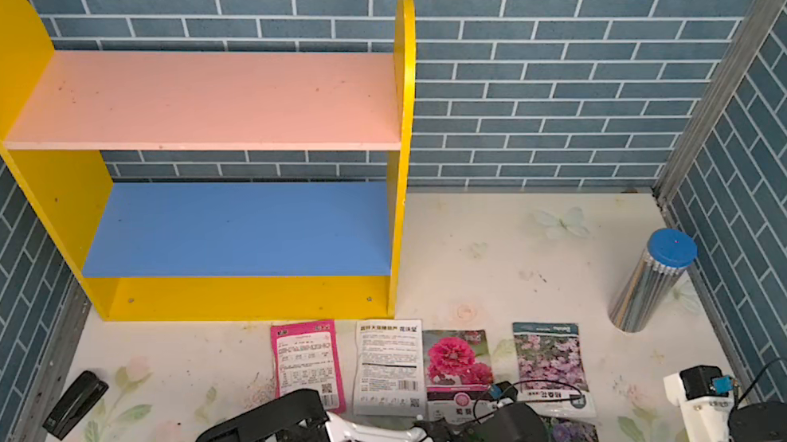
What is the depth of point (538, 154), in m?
1.204
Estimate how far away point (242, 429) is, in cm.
51.9
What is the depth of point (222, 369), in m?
0.977
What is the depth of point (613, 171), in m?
1.252
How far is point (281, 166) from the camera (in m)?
1.236
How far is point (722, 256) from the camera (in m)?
1.093
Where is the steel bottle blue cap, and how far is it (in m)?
(655, 271), 0.901 m
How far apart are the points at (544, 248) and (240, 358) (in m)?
0.620
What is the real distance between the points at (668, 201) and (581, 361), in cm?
51.2
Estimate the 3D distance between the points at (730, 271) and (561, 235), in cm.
29.9
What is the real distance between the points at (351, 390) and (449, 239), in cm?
38.0
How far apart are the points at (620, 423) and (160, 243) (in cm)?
78.5
